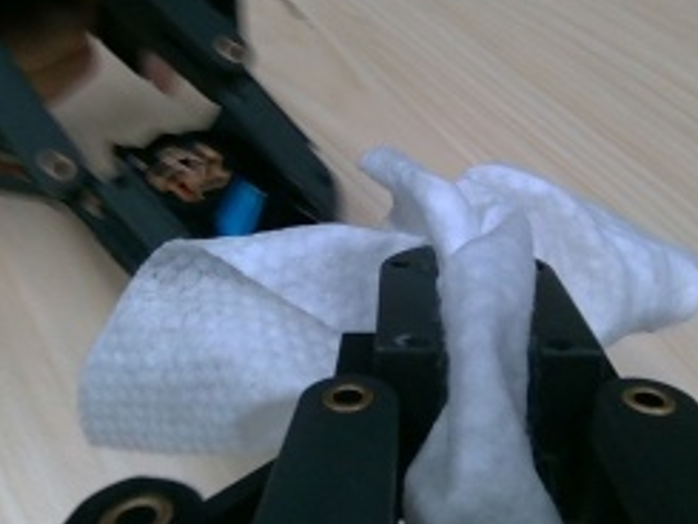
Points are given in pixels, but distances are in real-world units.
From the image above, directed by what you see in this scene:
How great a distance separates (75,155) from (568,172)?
0.174m

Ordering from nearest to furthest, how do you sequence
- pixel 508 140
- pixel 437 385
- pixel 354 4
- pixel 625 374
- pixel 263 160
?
pixel 437 385, pixel 263 160, pixel 625 374, pixel 508 140, pixel 354 4

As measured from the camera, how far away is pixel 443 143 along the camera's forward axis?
243 millimetres

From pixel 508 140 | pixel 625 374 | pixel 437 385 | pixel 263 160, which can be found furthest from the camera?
pixel 508 140

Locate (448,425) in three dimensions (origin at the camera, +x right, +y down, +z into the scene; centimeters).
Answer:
(1.2, 2.0, 7.4)

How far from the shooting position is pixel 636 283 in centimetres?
10.6

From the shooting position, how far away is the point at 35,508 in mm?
164

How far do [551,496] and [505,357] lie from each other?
1.8 centimetres

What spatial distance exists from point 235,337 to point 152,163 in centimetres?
6.8

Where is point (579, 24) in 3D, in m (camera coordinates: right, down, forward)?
(0.113, -0.117, 0.292)

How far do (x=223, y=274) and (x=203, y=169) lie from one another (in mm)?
55

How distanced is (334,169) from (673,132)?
141 millimetres

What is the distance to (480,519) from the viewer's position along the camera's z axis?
0.214ft

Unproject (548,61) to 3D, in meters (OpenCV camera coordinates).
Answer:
(0.091, -0.092, 0.275)

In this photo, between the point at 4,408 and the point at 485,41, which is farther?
the point at 485,41

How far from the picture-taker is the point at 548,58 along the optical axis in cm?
27.6

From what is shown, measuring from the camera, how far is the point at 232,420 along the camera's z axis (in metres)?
0.103

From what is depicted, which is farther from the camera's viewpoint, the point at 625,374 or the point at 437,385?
the point at 625,374

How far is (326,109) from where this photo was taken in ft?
0.844

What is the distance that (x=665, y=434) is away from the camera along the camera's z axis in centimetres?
6.1

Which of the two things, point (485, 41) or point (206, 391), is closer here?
point (206, 391)

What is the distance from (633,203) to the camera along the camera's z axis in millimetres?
221

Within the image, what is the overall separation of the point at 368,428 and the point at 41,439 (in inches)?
5.65
